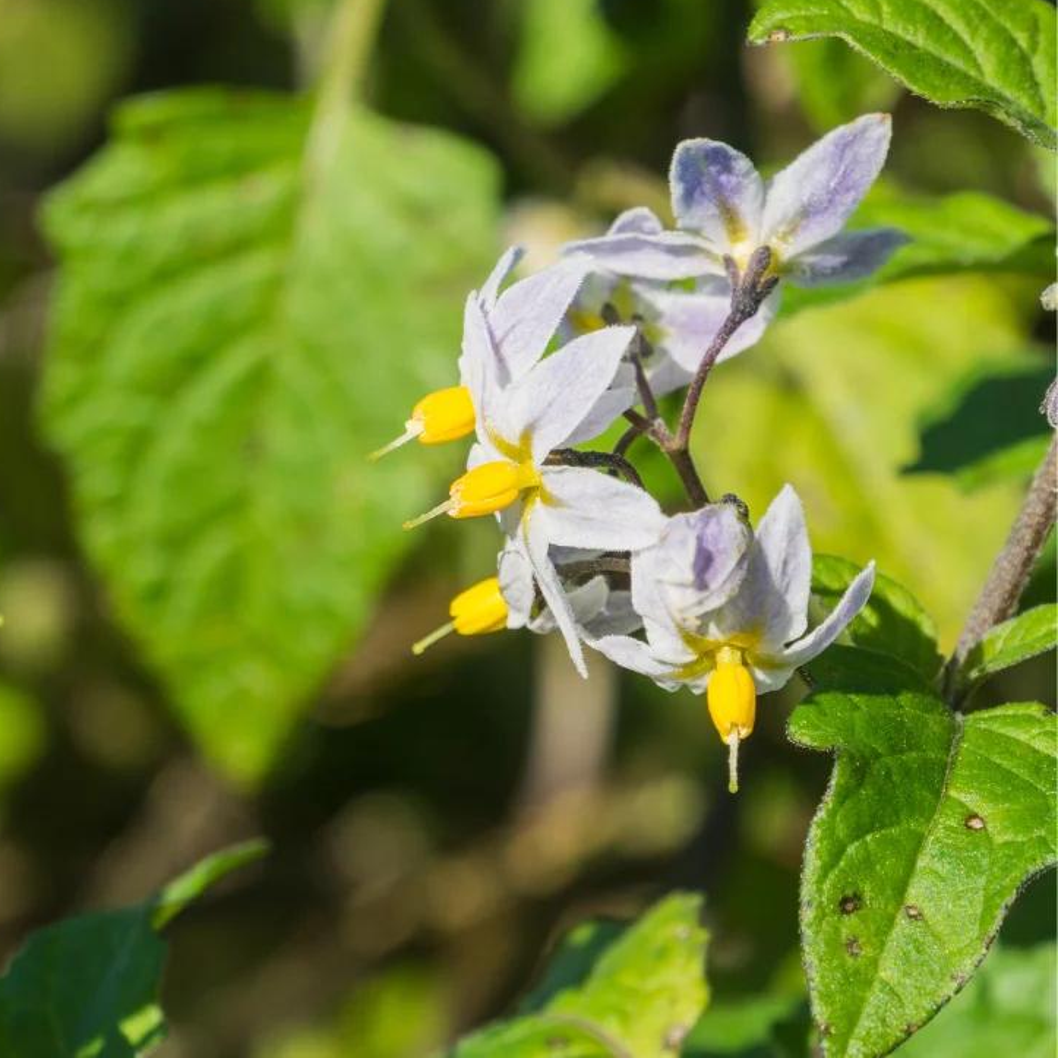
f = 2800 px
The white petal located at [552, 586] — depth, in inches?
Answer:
4.5 in from the camera.
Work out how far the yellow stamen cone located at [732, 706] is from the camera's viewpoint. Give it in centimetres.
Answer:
It's 11.6 cm away.
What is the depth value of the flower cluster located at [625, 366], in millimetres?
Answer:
It's about 122 mm away.
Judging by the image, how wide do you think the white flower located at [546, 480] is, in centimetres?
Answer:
The white flower located at [546, 480]: about 1.3 cm.
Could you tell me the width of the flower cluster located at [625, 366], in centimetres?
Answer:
Roughly 2.3 cm.
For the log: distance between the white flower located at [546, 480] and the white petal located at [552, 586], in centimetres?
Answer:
Around 0.5 cm, point to point.
